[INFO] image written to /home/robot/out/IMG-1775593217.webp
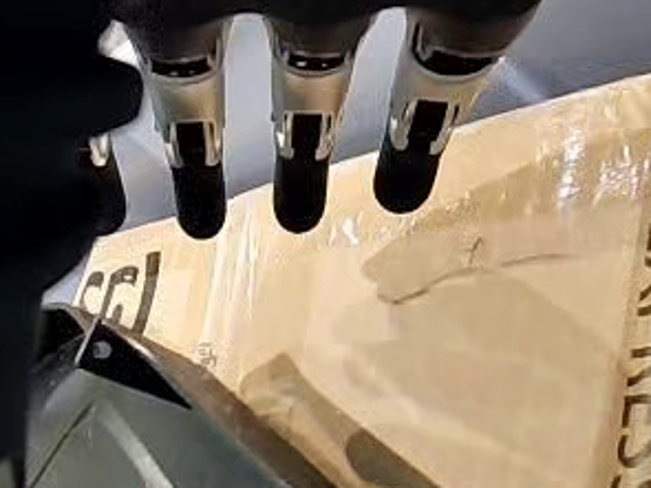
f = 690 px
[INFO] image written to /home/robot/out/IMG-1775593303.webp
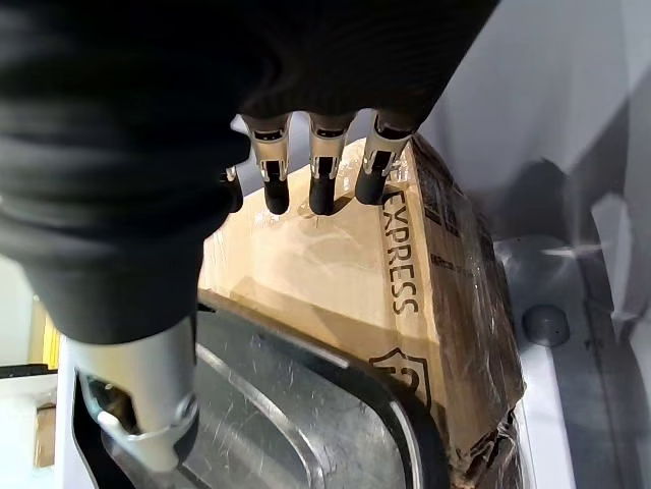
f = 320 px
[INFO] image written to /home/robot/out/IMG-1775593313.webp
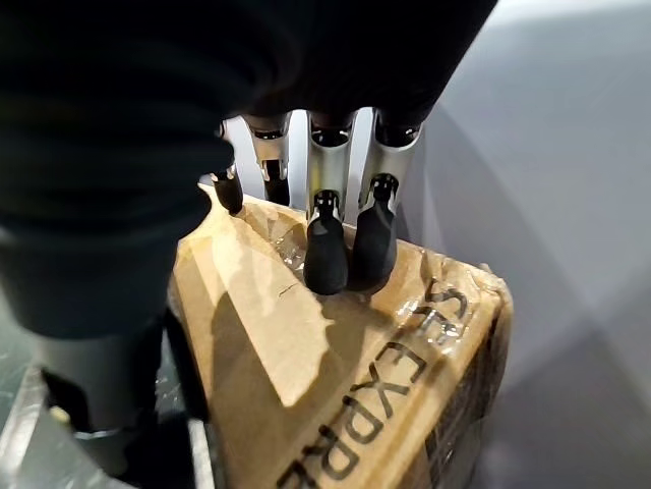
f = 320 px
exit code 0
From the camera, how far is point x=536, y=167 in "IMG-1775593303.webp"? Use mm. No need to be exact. 262 mm
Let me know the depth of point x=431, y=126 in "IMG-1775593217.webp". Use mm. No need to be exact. 150 mm
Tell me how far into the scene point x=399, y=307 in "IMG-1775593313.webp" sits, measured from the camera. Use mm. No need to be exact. 113 mm
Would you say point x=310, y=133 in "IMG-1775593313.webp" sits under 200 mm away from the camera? yes
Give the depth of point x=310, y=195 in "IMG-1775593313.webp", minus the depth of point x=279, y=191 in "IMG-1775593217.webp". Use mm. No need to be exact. -54 mm
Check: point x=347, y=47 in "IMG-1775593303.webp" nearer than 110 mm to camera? yes
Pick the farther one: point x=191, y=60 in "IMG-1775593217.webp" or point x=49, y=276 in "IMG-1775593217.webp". point x=191, y=60 in "IMG-1775593217.webp"
